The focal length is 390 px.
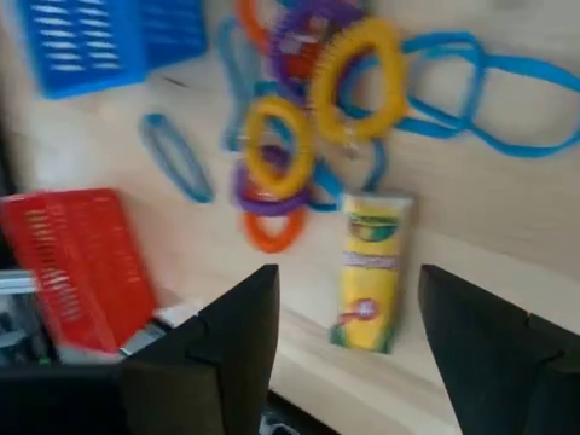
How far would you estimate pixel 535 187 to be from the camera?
0.533ft

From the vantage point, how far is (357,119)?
0.628 ft

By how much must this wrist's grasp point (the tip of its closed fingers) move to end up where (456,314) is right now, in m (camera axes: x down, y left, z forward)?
(0.003, -0.017, -0.028)

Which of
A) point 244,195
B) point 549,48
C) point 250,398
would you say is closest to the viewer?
point 250,398

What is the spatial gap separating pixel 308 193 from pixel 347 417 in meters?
0.172

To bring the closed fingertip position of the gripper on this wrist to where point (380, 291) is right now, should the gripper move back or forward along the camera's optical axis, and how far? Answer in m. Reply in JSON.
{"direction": "forward", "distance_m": 0.096}

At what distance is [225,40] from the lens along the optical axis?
23.4cm

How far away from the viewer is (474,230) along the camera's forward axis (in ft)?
0.605

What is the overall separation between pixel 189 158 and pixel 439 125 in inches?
7.12

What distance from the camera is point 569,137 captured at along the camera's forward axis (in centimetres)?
14.9

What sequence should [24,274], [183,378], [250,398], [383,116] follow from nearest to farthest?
1. [183,378]
2. [250,398]
3. [383,116]
4. [24,274]

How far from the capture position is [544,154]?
0.156m

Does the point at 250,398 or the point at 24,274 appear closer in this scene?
the point at 250,398

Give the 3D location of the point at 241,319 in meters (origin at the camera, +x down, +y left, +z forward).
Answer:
(0.019, 0.009, 0.074)

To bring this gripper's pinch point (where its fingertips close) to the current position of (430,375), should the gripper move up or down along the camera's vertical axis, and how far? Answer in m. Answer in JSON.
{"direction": "down", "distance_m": 0.076}

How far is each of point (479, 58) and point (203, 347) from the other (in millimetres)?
159

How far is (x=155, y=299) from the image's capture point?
387 mm

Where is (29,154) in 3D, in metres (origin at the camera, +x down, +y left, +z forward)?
(-0.069, 0.282, 0.445)

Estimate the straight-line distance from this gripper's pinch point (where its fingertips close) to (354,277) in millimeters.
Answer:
101

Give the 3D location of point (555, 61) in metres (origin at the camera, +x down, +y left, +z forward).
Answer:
(-0.061, -0.103, 0.144)

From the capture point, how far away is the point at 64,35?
26.6 cm

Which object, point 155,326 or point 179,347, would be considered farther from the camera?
point 155,326

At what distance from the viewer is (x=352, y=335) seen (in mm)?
220

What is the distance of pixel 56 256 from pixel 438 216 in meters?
0.373

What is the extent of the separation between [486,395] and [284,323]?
228mm

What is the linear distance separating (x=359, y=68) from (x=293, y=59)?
1.26 inches

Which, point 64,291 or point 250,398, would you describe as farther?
point 64,291
